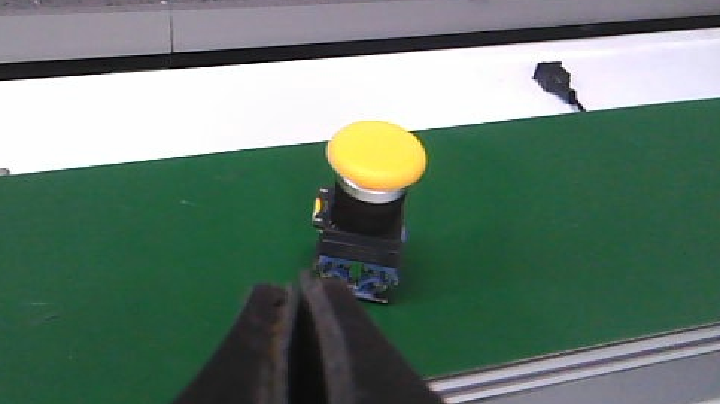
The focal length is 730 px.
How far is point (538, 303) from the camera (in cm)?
33.1
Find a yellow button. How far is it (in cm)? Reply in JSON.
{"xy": [377, 154], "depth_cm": 28.8}
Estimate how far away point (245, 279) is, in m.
0.328
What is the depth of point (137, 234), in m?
0.343
